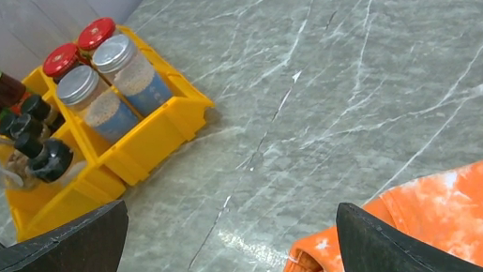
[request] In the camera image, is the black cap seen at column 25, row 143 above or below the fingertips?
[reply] above
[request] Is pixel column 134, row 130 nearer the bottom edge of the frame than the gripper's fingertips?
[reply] no
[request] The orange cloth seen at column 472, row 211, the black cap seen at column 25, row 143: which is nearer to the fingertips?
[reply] orange cloth
